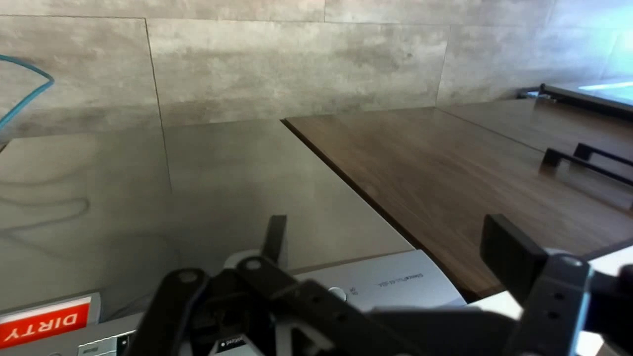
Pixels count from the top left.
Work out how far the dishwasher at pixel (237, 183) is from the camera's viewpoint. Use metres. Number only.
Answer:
0.626
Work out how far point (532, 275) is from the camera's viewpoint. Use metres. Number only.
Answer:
0.124
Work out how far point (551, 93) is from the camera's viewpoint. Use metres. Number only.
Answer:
1.336
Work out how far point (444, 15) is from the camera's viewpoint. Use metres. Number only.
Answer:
1.076
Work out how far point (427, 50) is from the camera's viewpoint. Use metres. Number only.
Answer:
1.109
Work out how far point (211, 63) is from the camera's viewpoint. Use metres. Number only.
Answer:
0.884
